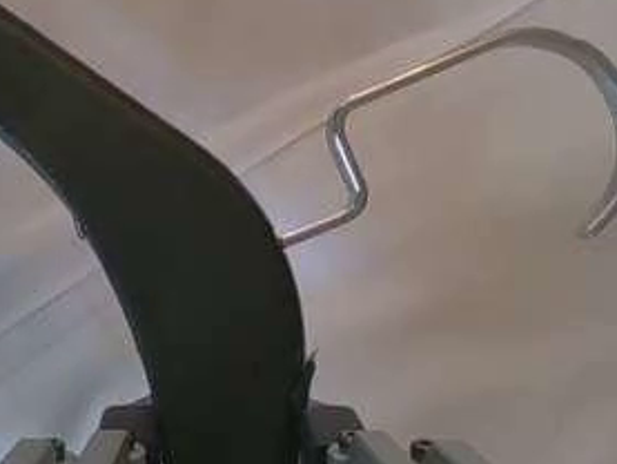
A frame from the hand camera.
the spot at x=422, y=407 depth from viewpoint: 276 millimetres
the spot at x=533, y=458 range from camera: 285 millimetres
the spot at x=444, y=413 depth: 278 millimetres
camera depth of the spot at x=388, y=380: 275 millimetres
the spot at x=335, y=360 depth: 273 millimetres
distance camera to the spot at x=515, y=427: 284 millimetres
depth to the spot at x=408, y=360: 278 millimetres
